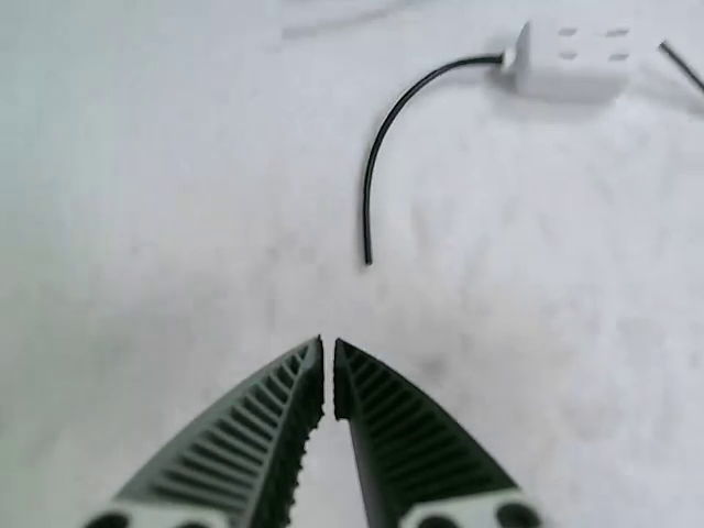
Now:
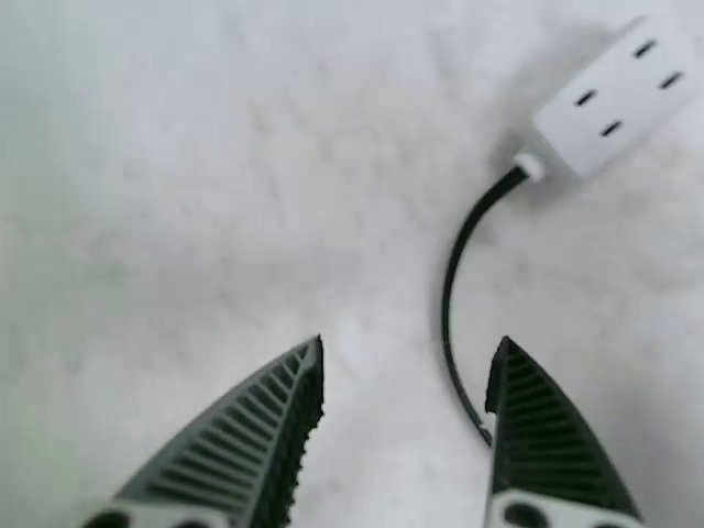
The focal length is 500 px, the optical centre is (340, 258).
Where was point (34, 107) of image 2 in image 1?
[81, 214]
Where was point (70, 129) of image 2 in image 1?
[106, 235]
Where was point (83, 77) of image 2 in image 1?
[127, 198]
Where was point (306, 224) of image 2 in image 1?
[285, 336]
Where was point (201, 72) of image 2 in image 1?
[222, 206]
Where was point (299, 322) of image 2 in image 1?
hidden
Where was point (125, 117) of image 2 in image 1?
[154, 231]
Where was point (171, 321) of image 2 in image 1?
[147, 411]
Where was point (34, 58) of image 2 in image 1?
[92, 179]
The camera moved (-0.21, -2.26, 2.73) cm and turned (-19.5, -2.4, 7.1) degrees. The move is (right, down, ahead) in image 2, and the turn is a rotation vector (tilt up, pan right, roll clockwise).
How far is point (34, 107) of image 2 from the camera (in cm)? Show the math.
Match in image 1: (81, 214)
Lens distortion: small
With the camera's turn undone = (81, 214) rotated by (19.5, 2.4, -7.1) degrees = (73, 68)
Parallax in x = 73 − 34 = 39 px
Pixels from centre = 73 − 340 = -267 px
Depth = (focal length × move right − pixels from centre × move ahead) / parallax = (500 × (-0.21) − (-267) × 2.73) / 39 = (-105 − (-728.91)) / 39 = 623.91 / 39 = 16.0 cm
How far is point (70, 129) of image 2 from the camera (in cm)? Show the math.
Match in image 1: (106, 235)
Lens distortion: small
With the camera's turn undone = (106, 235) rotated by (19.5, 2.4, -7.1) degrees = (105, 88)
Parallax in y = 88 − 129 = -41 px
Pixels from centre = 88 − 258 = -170 px
Depth = (focal length × move down − pixels from centre × move ahead) / parallax = (500 × (-2.26) − (-170) × 2.73) / (-41) = (-1130 − (-464.1)) / (-41) = -665.9 / (-41) = 16.2 cm
